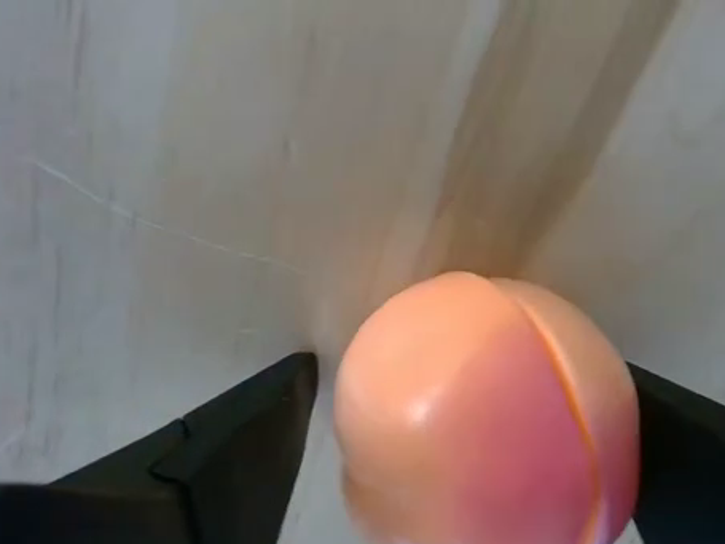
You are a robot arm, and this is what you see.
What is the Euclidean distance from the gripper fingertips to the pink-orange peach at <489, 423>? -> 4 centimeters
